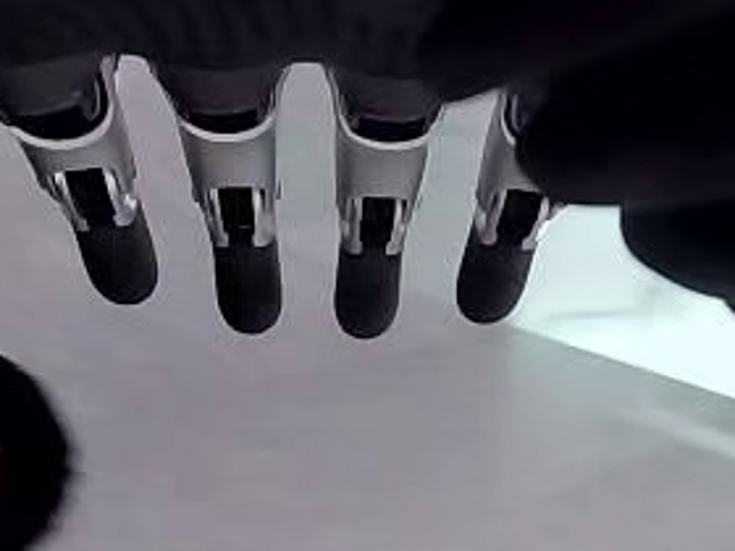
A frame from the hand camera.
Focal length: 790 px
| the surface at (258, 116) depth (from camera) | 0.13m. |
| closest to lens, the surface at (276, 549) or the surface at (702, 182) | The surface at (702, 182). |
| the surface at (224, 190) depth value | 0.16m. |
| which nearer the surface at (366, 324) vs the surface at (53, 171) | The surface at (53, 171). |
| the surface at (234, 145) depth value | 0.14m. |
| the surface at (702, 182) ↔ the surface at (224, 190) distance | 0.10m. |
| the surface at (234, 145)–the surface at (53, 171) distance | 0.03m. |
